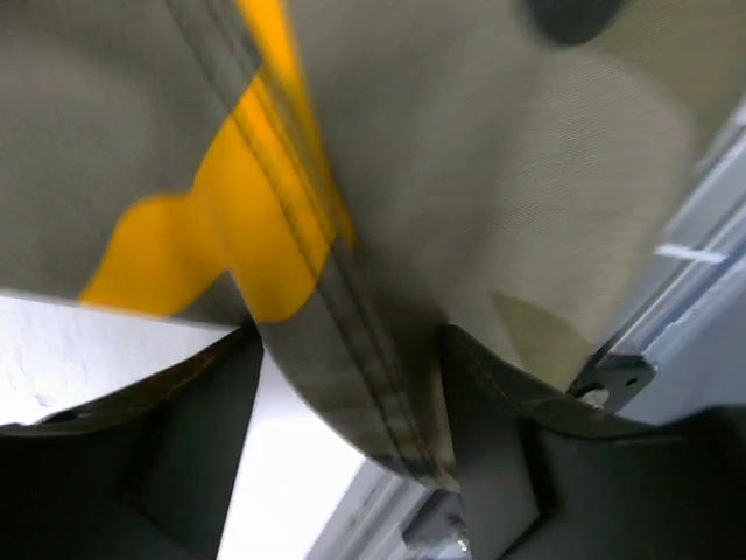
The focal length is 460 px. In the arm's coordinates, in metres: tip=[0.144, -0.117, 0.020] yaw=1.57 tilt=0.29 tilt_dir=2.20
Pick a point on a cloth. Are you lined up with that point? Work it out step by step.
Cloth: pixel (514, 145)
Where the gripper would land: (347, 335)
Error right in the image ~ 0.045 m
Error up in the image ~ 0.061 m
Image right, in the arm's axes = (cos(yaw), sin(yaw)) = (cos(1.57), sin(1.57)) = (0.001, 1.000)
Image up, in the arm's axes = (-sin(yaw), cos(yaw)) = (-1.000, 0.001)
Move = error right * image right + error up * image up = 0.045 * (0.001, 1.000) + 0.061 * (-1.000, 0.001) = (-0.061, 0.045) m
Goal = tip + move = (0.144, -0.117) + (-0.061, 0.045) = (0.083, -0.072) m
Length of the move = sqrt((-0.061)**2 + 0.045**2) = 0.076 m
Lined up (within 0.02 m)? 0.076 >= 0.02, so no
